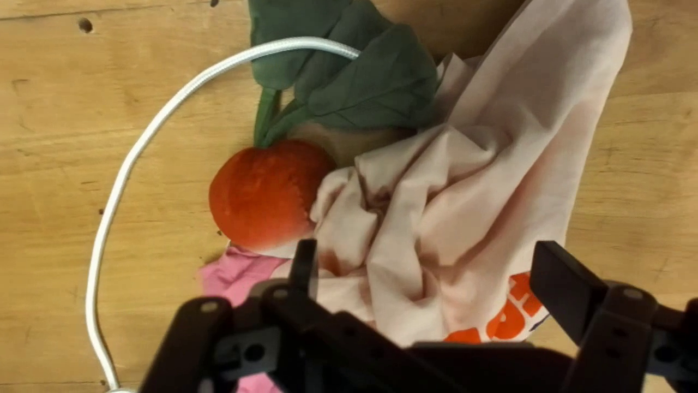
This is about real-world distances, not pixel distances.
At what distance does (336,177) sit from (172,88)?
14.4 cm

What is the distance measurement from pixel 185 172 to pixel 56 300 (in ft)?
0.563

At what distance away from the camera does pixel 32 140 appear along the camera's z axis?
296mm

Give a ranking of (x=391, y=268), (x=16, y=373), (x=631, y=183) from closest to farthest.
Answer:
(x=391, y=268) < (x=631, y=183) < (x=16, y=373)

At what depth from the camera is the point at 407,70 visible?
0.773 ft

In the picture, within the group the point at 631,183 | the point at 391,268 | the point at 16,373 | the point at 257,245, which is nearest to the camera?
the point at 391,268

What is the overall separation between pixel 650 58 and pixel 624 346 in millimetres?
249

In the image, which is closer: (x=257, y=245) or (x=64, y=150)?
(x=257, y=245)

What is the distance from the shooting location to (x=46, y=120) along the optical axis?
29.0 centimetres

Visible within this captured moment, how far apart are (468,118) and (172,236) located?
23.8 centimetres

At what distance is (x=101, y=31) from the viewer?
0.269m

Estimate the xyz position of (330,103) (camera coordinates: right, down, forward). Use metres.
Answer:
(-0.013, -0.058, 0.243)

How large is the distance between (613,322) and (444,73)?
0.637 ft

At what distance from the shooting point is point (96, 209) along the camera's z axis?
0.311 meters

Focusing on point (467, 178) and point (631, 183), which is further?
point (631, 183)

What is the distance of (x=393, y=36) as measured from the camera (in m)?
0.230

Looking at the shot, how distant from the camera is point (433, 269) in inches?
10.28

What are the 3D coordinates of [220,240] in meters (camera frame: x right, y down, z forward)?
(-0.103, 0.033, 0.315)

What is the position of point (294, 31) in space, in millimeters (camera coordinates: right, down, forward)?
(-35, -103, 246)

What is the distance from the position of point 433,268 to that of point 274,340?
0.549 ft

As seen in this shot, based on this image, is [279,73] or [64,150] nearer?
[279,73]

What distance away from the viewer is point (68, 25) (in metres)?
0.269

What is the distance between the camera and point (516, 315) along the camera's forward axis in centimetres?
25.9
